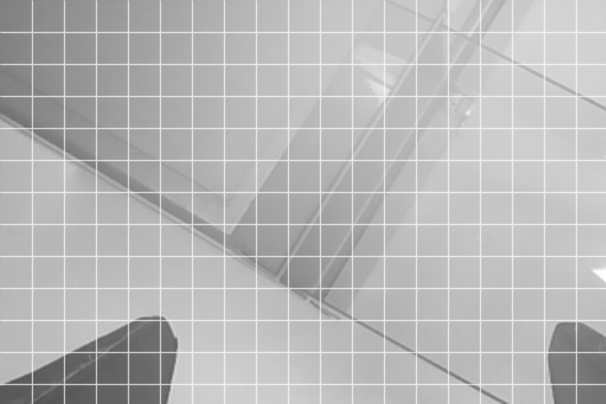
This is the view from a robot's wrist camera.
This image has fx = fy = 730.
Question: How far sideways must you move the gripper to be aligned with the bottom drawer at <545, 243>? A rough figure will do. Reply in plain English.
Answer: Probably 11 cm to the right.

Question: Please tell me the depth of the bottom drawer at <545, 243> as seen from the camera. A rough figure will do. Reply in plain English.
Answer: Close to 49 cm.

